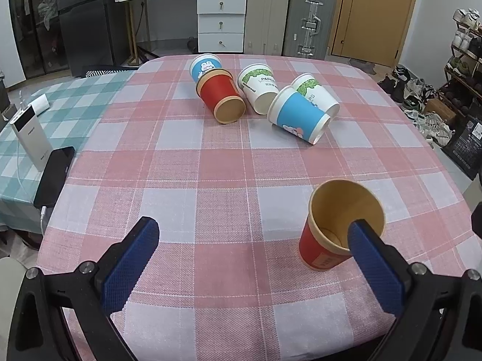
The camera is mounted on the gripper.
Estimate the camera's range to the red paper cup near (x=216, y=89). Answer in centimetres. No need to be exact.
Approximately 36 centimetres.
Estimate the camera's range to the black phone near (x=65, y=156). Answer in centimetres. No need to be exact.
Approximately 39 centimetres.
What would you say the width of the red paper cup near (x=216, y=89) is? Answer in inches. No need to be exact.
Approximately 2 inches.
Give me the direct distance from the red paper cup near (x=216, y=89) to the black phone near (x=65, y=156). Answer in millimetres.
Estimated: 394 millimetres.
